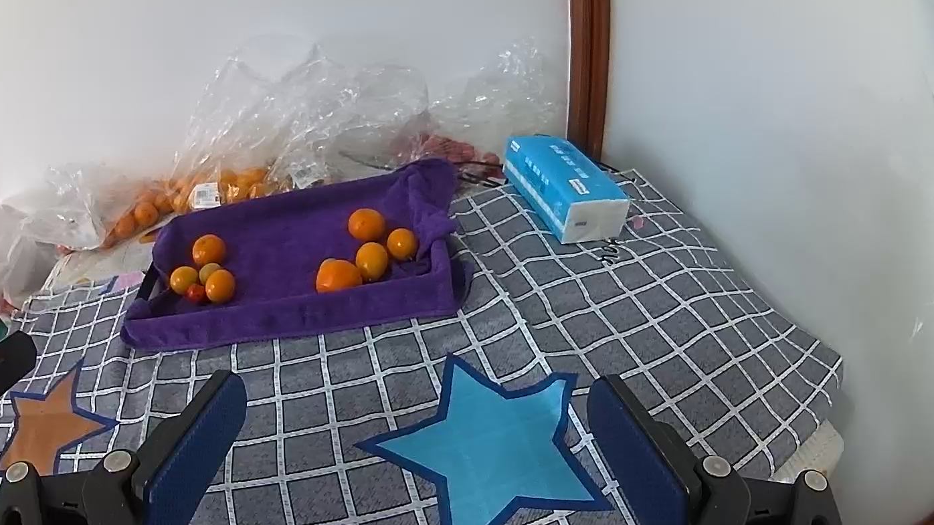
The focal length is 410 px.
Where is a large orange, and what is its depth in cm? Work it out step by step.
Location: (336, 275)
Edges: (317, 275), (360, 275)
Span in pixels = 360 - 317 = 43 px
Real span ~ 4.0 cm
Depth = focal length * real span / span in pixels = 410 * 4.0 / 43 = 38.1 cm
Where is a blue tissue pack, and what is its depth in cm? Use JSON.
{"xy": [575, 197], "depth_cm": 39.1}
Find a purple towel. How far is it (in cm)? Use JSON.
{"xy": [277, 239], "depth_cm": 47.7}
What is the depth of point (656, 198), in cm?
51.0
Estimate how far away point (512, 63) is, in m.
0.543
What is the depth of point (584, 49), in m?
0.598
